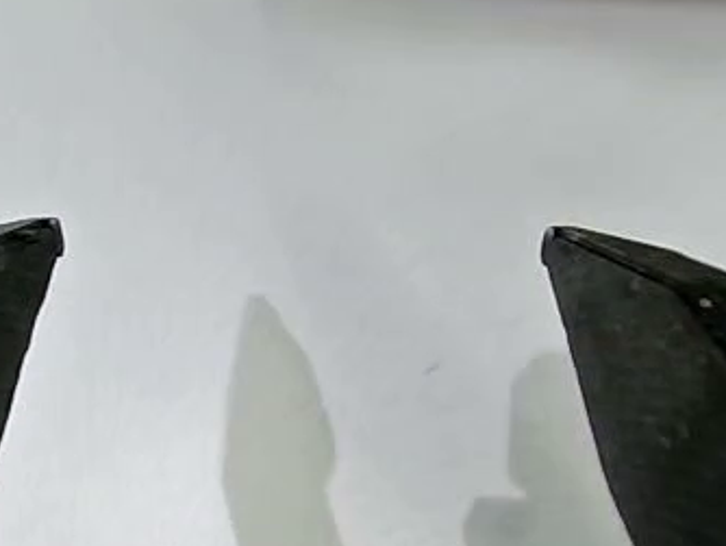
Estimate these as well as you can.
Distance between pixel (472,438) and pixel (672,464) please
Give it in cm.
6.9
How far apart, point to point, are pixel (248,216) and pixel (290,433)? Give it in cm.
4.8
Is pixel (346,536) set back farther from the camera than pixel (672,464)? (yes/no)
Yes.
